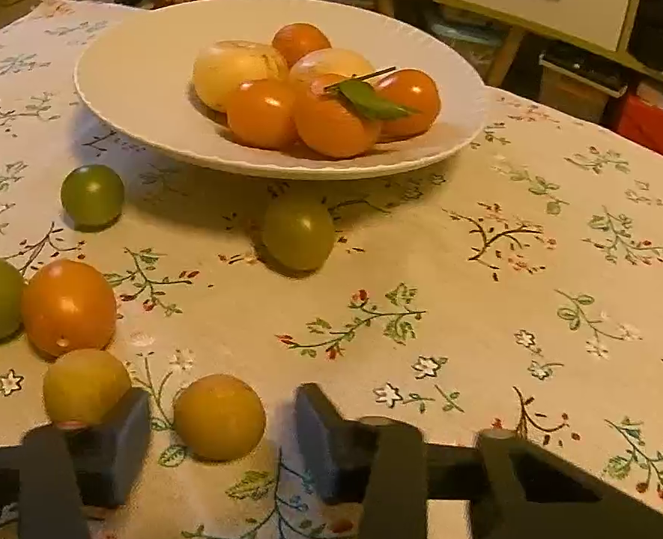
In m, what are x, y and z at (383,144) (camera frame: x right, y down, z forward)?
(0.025, -0.057, 0.254)

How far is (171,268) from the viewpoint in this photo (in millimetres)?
213

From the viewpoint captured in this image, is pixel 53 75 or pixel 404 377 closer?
pixel 404 377

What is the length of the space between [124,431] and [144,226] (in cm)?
14.2

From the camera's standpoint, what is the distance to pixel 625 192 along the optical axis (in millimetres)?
292

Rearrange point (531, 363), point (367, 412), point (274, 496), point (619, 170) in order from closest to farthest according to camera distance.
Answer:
point (274, 496) < point (367, 412) < point (531, 363) < point (619, 170)

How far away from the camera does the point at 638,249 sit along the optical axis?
254 mm

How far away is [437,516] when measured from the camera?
14.1 centimetres

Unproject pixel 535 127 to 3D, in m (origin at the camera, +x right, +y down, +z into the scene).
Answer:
(0.131, -0.087, 0.327)

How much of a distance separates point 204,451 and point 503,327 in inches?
4.65

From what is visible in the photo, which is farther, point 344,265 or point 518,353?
point 344,265

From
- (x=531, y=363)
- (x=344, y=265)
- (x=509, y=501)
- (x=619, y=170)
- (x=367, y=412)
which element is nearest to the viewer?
(x=509, y=501)

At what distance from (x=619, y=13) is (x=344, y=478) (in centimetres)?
106.4

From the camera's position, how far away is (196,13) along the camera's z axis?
32.1 cm

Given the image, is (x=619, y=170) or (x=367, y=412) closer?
(x=367, y=412)

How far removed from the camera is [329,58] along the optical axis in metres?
0.263

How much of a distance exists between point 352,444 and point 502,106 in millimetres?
296

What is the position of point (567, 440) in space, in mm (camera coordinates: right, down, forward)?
(81, 56, 169)

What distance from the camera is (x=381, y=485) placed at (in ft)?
0.254

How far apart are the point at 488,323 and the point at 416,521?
144 millimetres

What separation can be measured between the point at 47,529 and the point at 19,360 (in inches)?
5.26

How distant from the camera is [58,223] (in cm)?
22.3

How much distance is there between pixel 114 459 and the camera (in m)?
0.091
